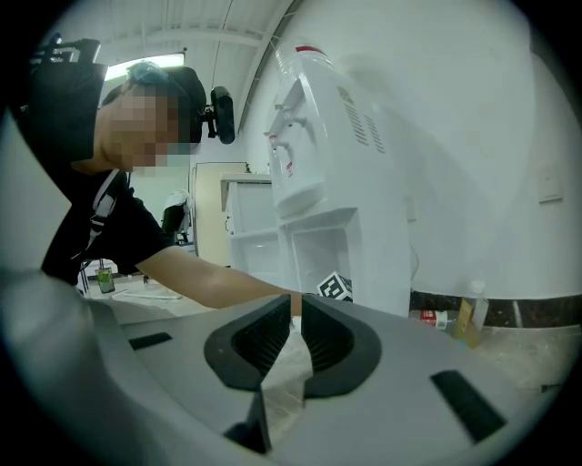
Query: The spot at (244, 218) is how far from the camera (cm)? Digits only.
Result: 84.8
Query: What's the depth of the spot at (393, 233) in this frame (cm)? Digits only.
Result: 28.3
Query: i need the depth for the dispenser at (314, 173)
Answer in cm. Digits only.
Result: 29.2
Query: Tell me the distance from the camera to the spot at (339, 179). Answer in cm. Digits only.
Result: 21.0
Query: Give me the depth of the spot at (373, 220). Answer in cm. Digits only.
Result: 24.3
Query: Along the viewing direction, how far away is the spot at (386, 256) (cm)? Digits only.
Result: 26.1
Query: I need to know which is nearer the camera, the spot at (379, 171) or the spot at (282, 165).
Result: spot at (379, 171)
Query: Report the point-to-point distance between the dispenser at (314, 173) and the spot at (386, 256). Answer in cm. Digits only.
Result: 24.1
